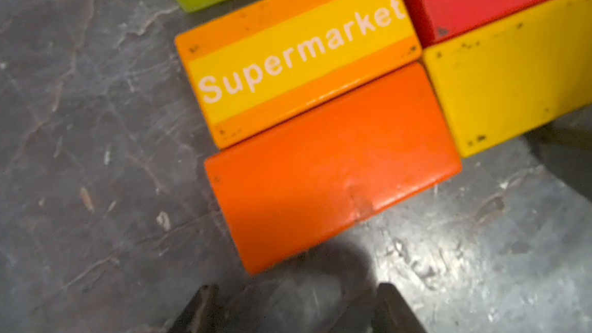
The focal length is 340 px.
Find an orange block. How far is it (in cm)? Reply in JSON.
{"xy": [330, 164], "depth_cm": 8.7}
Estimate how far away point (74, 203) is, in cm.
9.5
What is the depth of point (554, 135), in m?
0.102
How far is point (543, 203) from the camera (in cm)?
10.6
